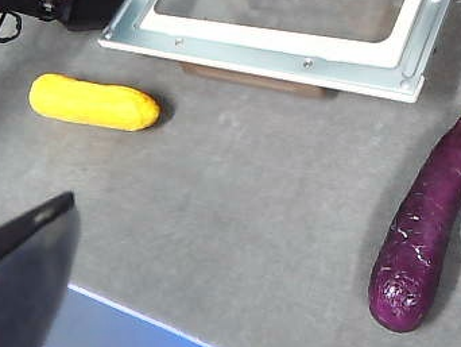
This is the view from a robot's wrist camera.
What would you say the width of the yellow corn cob near (59, 97) is? No need to be exact.
Approximately 4 cm.
What's the distance to the purple eggplant near (403, 281) from the camera position? No need to be exact.
Approximately 35 cm.
Kindly provide the distance between the yellow corn cob near (59, 97) and the purple eggplant near (403, 281). No need to be exact.
Approximately 34 cm.
What is the depth value of the yellow corn cob near (59, 97)? No need to be exact.
Approximately 54 cm.
